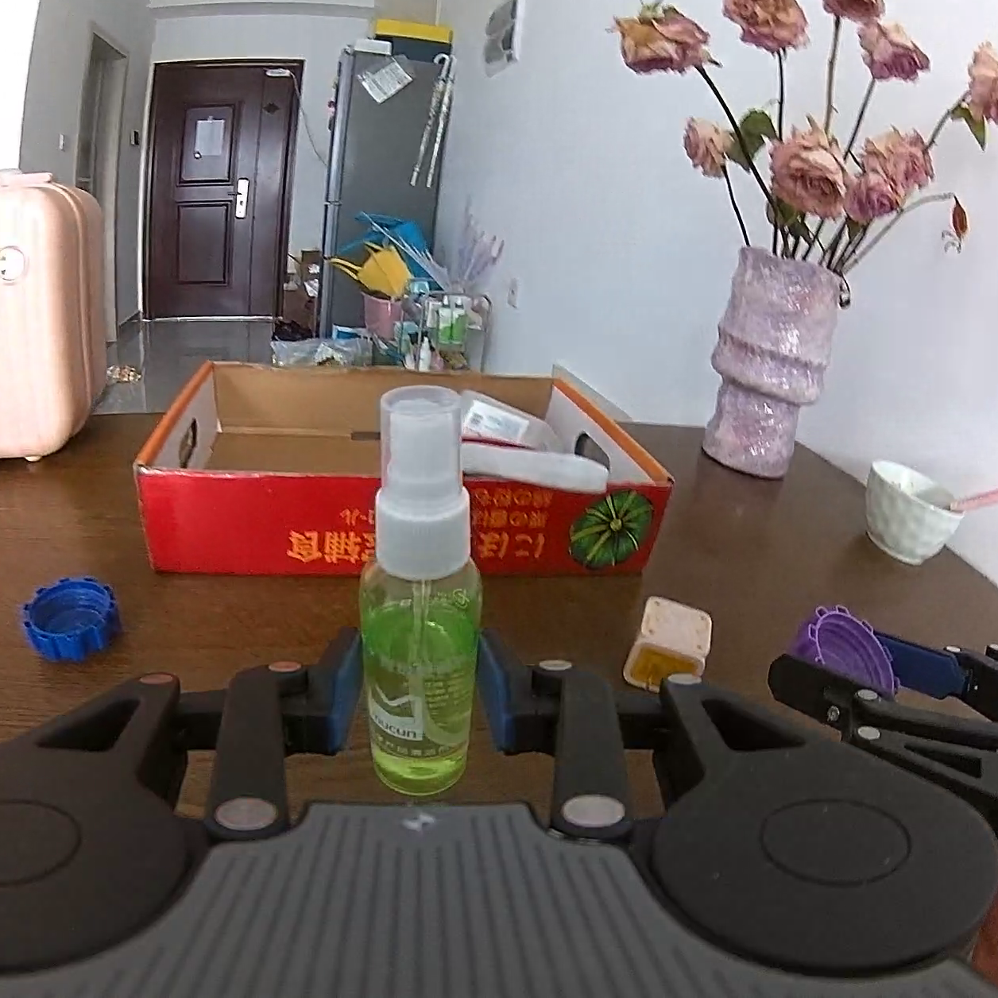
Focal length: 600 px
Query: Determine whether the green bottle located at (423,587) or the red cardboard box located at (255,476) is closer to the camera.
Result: green bottle
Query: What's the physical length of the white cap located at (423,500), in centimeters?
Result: 4.0
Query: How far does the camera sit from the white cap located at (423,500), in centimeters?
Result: 12.0
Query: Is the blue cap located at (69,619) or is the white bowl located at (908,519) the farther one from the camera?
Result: white bowl
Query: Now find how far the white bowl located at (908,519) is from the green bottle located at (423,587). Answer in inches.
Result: 20.6
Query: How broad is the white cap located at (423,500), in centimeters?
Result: 1.6
